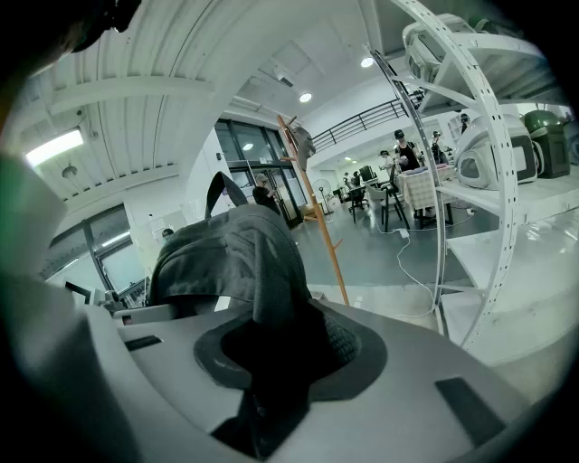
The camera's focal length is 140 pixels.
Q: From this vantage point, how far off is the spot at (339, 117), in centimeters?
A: 471.3
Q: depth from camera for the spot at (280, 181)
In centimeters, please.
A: 513.0
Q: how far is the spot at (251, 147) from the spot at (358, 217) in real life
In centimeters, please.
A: 421.3
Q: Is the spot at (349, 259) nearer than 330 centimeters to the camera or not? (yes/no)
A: yes
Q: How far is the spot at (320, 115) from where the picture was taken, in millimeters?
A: 5103
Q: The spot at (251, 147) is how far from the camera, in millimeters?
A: 4339
